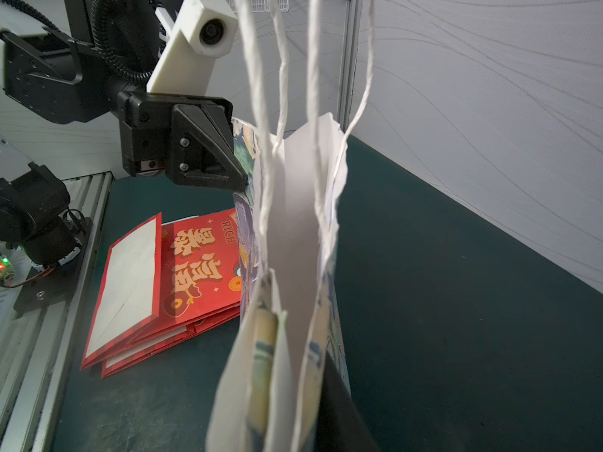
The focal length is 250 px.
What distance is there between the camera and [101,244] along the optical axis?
18.06 inches

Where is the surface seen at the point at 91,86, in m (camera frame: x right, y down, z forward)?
(-0.189, -0.117, 0.216)

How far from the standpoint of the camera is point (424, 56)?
2.009 feet

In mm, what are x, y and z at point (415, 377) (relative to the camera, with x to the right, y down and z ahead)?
(136, 170, 318)

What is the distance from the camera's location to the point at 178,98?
211 mm

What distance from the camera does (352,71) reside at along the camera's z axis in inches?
31.35

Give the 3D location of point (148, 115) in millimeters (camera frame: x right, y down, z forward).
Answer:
(-123, -83, 195)

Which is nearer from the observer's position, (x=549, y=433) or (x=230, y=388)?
(x=230, y=388)

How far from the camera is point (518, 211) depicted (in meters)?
0.516

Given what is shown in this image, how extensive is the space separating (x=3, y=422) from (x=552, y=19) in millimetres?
881

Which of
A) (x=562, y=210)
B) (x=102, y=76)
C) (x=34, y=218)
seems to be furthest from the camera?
(x=562, y=210)

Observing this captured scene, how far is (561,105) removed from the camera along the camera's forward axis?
1.405 feet

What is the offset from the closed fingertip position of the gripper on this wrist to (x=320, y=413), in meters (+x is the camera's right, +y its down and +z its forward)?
(0.009, -0.002, -0.026)

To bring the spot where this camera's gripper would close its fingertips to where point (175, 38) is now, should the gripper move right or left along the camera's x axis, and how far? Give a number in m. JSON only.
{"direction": "left", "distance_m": 0.094}

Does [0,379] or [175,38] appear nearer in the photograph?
[175,38]

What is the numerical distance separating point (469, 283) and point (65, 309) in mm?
620

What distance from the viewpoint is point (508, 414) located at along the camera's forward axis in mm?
296

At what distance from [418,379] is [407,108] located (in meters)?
0.611

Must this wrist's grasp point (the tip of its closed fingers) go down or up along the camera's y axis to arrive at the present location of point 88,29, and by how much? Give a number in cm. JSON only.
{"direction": "up", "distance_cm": 20.2}

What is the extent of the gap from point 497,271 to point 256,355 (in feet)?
1.721

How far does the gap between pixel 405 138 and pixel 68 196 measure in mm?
761

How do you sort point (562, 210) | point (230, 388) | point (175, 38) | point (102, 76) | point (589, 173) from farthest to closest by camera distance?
point (562, 210), point (589, 173), point (102, 76), point (175, 38), point (230, 388)

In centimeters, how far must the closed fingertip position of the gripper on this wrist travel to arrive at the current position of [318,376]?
2.9

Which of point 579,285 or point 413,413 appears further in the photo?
point 579,285

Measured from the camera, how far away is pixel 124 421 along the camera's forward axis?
266 millimetres

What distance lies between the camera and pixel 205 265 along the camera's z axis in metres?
0.381

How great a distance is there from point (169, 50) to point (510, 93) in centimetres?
57.7
